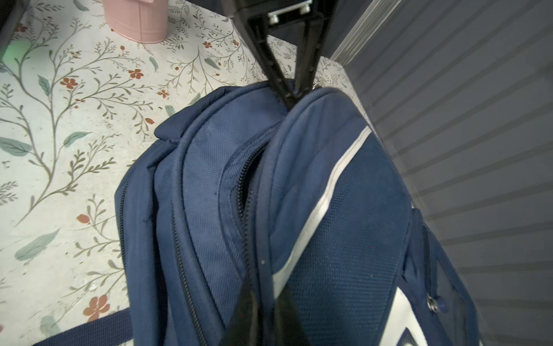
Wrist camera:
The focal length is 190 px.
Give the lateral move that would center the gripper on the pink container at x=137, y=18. left by 192 millimetres
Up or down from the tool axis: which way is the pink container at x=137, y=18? up
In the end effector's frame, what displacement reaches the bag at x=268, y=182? right by 2 millimetres, up by 38 millimetres, forward by 22 millimetres
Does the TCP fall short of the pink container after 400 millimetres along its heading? no
